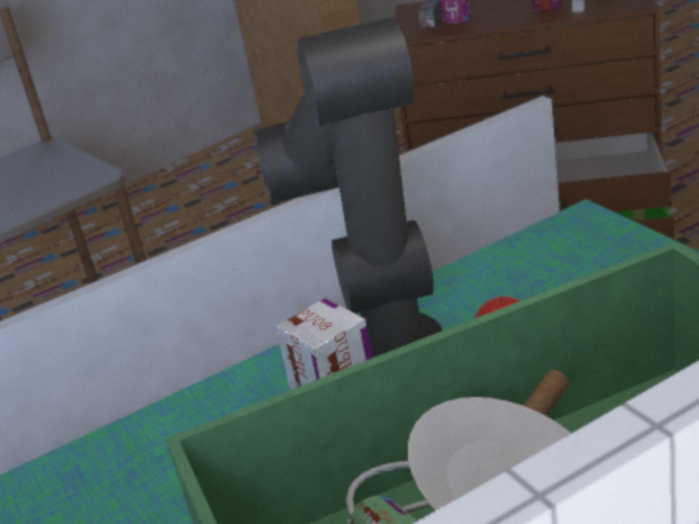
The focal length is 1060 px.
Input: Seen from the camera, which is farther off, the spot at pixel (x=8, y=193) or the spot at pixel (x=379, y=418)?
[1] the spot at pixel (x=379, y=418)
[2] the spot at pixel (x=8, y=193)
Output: 2
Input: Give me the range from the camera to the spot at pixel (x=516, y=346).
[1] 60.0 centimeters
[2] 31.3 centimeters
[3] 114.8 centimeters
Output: 3
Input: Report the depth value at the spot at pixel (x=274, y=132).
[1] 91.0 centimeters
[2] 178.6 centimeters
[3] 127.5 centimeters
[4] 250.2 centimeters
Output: 3
